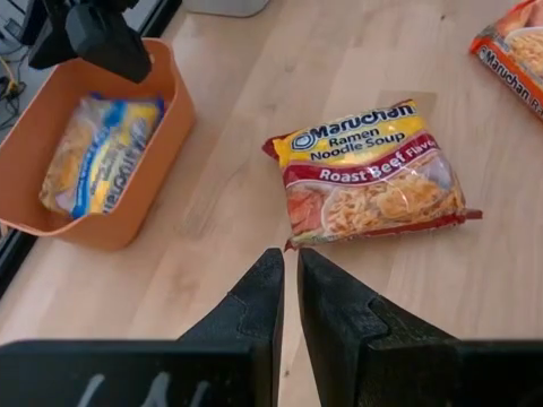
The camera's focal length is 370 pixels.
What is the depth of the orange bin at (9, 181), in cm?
36.8
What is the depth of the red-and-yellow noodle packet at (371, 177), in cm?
25.4
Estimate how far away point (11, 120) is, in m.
2.066
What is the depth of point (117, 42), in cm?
23.9
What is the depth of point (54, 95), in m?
0.370
